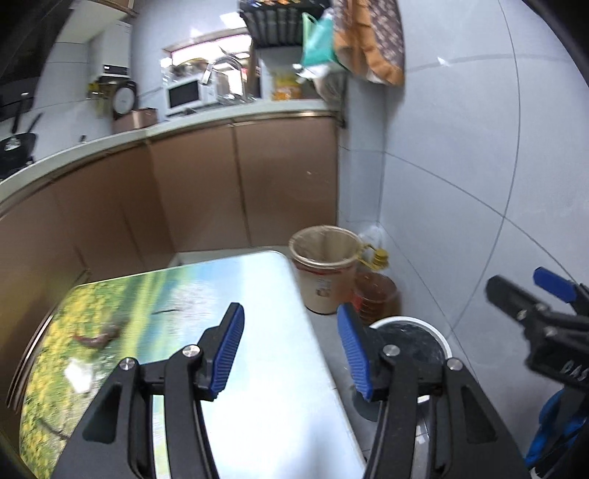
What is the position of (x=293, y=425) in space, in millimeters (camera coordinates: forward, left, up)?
(187, -2, -188)

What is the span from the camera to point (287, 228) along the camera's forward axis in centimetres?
113.7

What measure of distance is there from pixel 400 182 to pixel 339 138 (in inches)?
13.67

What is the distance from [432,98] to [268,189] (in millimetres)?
791

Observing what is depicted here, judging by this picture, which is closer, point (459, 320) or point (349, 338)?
point (349, 338)

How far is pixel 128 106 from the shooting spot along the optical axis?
1044 millimetres

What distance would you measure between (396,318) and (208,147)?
98.6cm

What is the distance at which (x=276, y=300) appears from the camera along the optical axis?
35.1 centimetres

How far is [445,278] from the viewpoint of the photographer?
1.535ft

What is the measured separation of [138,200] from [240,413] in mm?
977

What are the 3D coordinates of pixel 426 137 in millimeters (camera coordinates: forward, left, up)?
(473, -361, 296)

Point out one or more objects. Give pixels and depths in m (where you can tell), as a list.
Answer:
- dark reddish wrapper [102,339]
- blue glove [549,424]
- beige lined bin [324,273]: 0.747 m

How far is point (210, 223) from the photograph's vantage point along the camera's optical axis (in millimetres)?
1109

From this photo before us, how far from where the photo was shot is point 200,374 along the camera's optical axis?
0.220ft

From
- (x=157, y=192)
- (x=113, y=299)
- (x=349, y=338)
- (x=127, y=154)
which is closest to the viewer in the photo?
(x=349, y=338)

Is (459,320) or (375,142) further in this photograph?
(375,142)

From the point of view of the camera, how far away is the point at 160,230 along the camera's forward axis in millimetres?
1030

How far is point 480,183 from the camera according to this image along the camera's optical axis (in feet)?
1.029
